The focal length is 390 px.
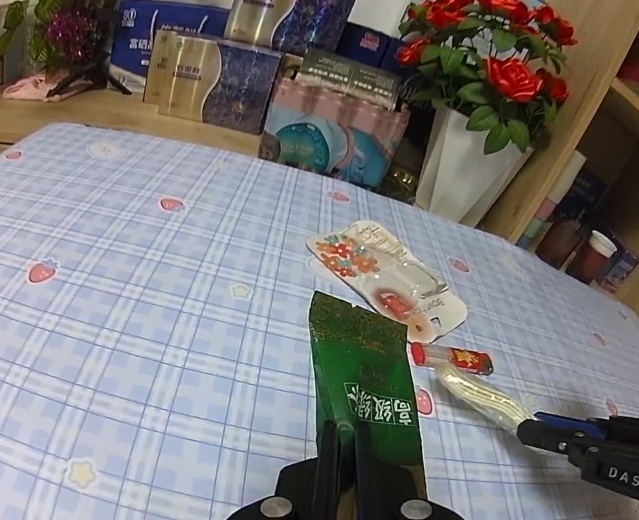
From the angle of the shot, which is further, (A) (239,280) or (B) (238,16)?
(B) (238,16)

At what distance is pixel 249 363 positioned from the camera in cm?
26.3

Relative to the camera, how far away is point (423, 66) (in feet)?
1.813

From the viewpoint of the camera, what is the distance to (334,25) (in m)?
0.632

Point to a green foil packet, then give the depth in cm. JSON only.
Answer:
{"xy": [366, 378], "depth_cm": 12.9}

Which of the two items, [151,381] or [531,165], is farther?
[531,165]

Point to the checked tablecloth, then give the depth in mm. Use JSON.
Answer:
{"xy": [91, 289], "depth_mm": 270}

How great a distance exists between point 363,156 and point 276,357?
0.383 meters

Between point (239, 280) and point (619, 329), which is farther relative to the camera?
point (619, 329)

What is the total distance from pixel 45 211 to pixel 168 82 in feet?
1.490

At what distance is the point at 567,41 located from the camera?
456 mm

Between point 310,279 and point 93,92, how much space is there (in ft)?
2.493

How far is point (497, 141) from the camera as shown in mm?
473

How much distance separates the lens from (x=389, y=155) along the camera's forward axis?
1.867ft

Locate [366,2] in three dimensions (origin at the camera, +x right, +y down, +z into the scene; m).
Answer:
(0.091, -0.577, 0.734)

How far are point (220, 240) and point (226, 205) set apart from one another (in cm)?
6.7

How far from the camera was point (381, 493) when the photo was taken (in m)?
0.071

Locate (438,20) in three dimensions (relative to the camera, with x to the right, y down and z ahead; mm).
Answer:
(160, -353, 474)

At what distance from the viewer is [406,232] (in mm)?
510
